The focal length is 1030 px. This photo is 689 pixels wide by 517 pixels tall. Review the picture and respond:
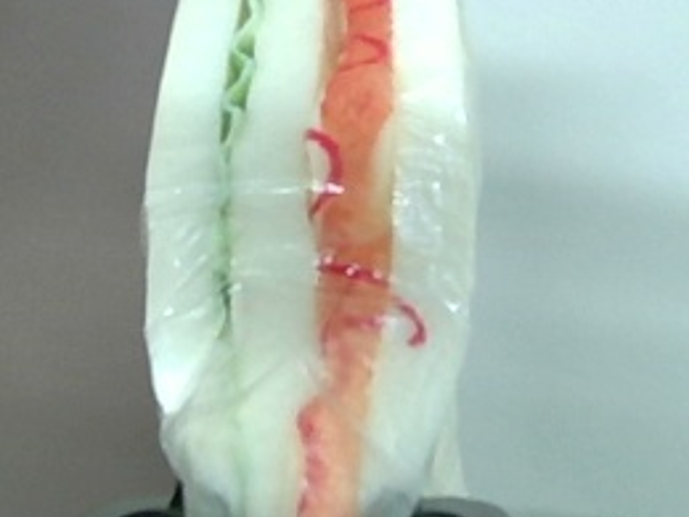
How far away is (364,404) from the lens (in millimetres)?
129

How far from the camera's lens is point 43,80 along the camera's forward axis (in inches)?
15.69

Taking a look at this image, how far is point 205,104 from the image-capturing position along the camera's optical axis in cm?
15.0

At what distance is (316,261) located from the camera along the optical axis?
13.7 cm

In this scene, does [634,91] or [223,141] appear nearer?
[223,141]

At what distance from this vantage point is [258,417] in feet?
0.42

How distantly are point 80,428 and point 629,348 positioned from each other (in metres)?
0.23

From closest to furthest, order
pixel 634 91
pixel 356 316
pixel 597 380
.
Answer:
pixel 356 316 → pixel 634 91 → pixel 597 380

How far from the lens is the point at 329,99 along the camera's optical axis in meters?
0.15

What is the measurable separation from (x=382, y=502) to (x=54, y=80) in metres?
0.31

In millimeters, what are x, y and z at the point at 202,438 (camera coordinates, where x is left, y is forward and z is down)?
(17, 128, 21)

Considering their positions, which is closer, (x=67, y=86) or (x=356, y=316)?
(x=356, y=316)

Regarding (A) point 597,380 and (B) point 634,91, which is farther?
(A) point 597,380

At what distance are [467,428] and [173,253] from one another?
30.3cm

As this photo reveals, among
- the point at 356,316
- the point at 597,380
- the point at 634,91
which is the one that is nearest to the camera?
the point at 356,316

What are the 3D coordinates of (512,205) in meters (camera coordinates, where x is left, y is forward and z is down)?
(-0.066, 0.399, -0.021)

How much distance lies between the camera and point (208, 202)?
0.14m

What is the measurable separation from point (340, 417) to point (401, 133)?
0.04m

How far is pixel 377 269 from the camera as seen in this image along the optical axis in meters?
0.14

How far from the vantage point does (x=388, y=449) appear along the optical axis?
12.7 centimetres

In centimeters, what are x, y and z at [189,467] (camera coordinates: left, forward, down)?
(1.8, 12.8, 2.5)

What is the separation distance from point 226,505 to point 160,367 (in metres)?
0.02
